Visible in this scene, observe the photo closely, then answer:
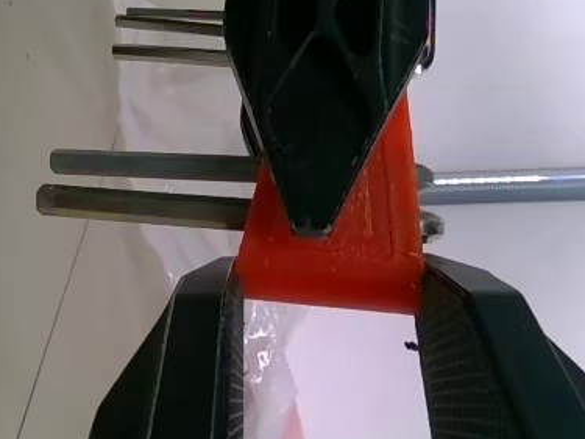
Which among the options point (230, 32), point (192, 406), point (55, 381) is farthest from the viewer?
point (55, 381)

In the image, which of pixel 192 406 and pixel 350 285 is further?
pixel 350 285

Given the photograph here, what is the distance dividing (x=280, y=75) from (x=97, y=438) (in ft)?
0.171

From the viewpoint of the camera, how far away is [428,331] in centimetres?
8.9

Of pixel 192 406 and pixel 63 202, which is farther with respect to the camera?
pixel 63 202

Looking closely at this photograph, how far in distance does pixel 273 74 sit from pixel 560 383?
0.169 feet

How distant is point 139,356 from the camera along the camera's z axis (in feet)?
0.226

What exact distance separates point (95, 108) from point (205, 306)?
31.9 cm

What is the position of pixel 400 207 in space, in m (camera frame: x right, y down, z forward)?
(0.017, -0.002, 0.100)

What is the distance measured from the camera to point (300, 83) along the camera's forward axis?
8.6cm

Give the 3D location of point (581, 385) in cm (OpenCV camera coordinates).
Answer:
(3.1, 1.8, 6.8)

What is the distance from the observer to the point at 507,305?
3.05 inches

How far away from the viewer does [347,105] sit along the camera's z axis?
0.087 metres

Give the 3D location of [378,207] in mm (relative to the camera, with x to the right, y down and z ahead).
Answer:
(13, -2, 99)

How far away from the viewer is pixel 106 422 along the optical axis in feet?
0.204

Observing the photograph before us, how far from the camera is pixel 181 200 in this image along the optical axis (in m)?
0.108

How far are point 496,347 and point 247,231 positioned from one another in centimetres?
4.1

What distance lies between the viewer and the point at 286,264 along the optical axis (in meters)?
0.092

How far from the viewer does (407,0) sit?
82 mm

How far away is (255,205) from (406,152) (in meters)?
0.029

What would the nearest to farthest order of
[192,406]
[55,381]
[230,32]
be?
[192,406] → [230,32] → [55,381]

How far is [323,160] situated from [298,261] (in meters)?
0.016

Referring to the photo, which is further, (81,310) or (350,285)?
(81,310)
